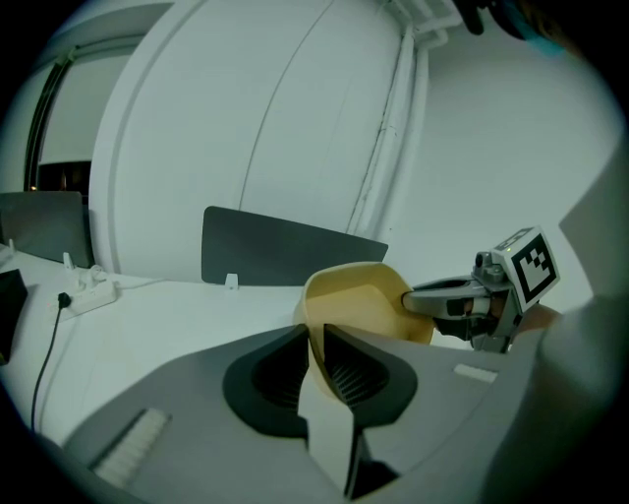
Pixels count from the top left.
The distance from the camera to the container at <359, 294> is 183 mm.
Of point <392, 163> and point <270, 183>, the one sitting further away is point <392, 163>.
The estimated depth of point <232, 205> from the camera is 453 mm.
Measured from the camera, point <389, 278> is 185 mm away.
From the camera, point <297, 183> is more distant than point <177, 283> by 175 mm.
In this image, the depth of point <203, 246> is roughly 356 mm.
